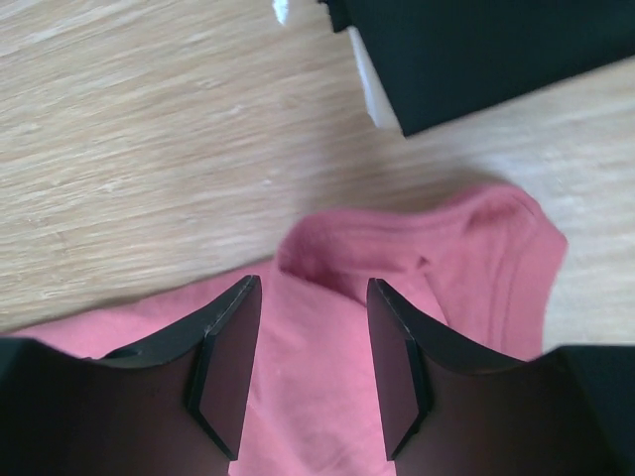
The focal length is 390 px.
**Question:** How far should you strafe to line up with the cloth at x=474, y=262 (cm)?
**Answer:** Right by 8.4 centimeters.

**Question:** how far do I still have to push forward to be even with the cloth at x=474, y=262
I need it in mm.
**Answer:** 38 millimeters.

